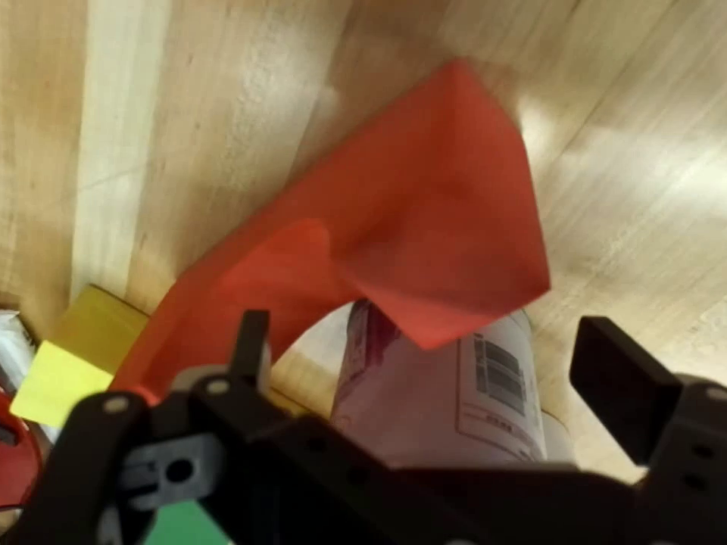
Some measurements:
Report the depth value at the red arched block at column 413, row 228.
119 millimetres.
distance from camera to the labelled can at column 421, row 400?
167 millimetres.
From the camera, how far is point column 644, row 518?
76 millimetres.
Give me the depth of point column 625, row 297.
210 millimetres.
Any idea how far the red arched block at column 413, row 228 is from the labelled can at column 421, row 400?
68 millimetres.
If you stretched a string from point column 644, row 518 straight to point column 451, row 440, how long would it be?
81 millimetres.
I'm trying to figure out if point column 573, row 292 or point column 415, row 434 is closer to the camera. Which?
Point column 415, row 434.
